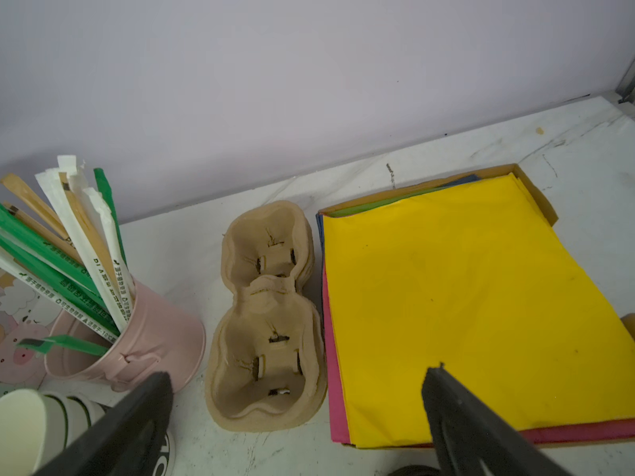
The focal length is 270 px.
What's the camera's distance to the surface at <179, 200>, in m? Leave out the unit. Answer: 0.491
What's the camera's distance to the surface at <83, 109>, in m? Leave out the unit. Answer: 0.348
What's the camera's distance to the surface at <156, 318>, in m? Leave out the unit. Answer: 0.250
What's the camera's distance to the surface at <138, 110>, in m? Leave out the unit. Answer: 0.356
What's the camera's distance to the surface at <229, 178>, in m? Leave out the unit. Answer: 0.463
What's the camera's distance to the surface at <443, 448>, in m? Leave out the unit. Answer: 0.089
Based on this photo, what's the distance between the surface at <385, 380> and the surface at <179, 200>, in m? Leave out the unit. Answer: 0.456
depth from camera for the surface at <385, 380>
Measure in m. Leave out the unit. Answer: 0.210
